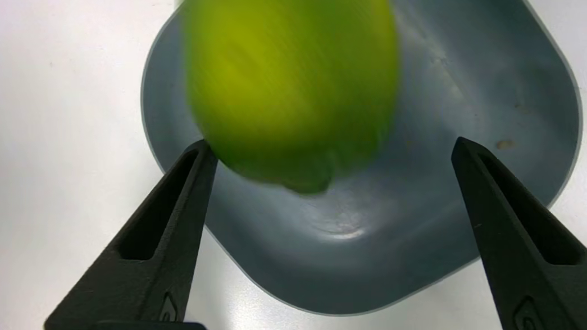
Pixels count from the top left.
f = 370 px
**Question:** Compared with the spot at <576, 20>, is the spot at <50, 207> farther from the camera?
(A) No
(B) Yes
**Answer:** B

**Question:** Any idea how far the spot at <230, 258> is from the spot at <140, 293>?
(A) 197 mm
(B) 110 mm
(C) 35 mm
(D) 62 mm
**Answer:** B

**Question:** What depth would a depth sensor at the camera report for the spot at <230, 258>?
(A) 101 mm
(B) 34 mm
(C) 174 mm
(D) 58 mm
**Answer:** C

**Question:** Is the spot at <69, 119> nearer to the point the photo was taken from than the spot at <140, 293>?
(A) Yes
(B) No
**Answer:** B

**Question:** So how far away from us is the spot at <201, 177> in this picture?
(A) 104 mm
(B) 58 mm
**Answer:** A

